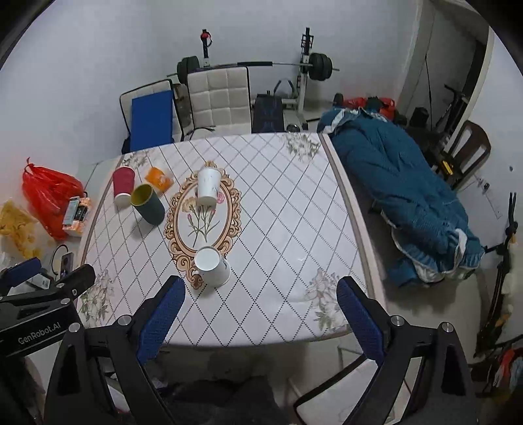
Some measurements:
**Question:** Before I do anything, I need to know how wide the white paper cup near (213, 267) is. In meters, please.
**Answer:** 0.058m

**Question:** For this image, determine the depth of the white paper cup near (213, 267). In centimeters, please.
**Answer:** 36.5cm

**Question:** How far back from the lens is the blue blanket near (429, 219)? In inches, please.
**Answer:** 31.5in

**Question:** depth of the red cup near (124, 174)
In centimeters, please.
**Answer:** 52.8cm

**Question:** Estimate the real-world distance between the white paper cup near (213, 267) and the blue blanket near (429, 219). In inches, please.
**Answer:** 43.1in

